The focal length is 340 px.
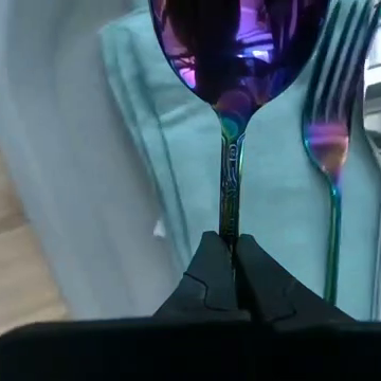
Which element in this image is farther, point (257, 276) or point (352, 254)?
point (352, 254)

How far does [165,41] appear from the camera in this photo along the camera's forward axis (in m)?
0.086

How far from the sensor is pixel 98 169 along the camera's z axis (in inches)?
5.42

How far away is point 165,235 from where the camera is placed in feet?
0.492

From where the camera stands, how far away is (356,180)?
0.164 meters

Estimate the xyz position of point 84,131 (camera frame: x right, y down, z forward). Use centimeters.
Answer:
(-4.1, -2.3, 13.3)

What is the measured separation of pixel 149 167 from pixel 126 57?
0.140 feet

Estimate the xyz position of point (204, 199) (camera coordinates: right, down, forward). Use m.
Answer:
(0.006, 0.004, 0.146)

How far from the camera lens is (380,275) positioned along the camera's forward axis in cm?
17.2

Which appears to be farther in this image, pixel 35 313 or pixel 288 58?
pixel 35 313

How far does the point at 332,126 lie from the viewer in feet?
0.486

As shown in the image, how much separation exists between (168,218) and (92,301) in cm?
4.5

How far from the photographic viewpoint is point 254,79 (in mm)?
85

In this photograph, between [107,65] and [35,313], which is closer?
[107,65]

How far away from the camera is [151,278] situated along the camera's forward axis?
0.152 m

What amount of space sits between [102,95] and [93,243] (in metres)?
0.058

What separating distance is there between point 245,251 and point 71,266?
7.5 centimetres
